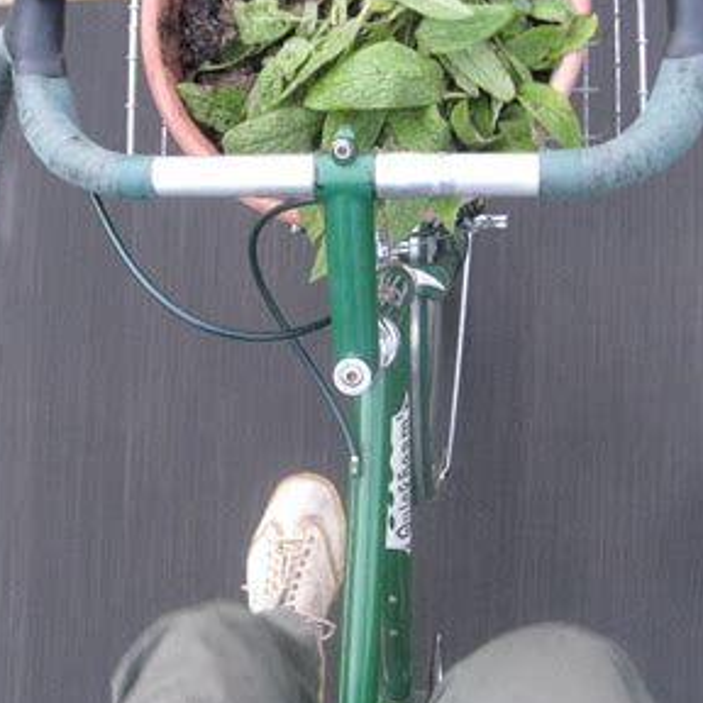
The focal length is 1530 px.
From the lens, the green painted tube at x=350, y=267 is about 0.868 meters away.
A gripper closing on the green painted tube at x=350, y=267 needs an opening of about 0.026 meters.
For the green leaf at x=379, y=81, the width is 0.037 meters.
To grasp the white sneaker at x=299, y=550, the gripper must open about 0.089 meters.
The depth of the white sneaker at x=299, y=550 is 1.463 meters.
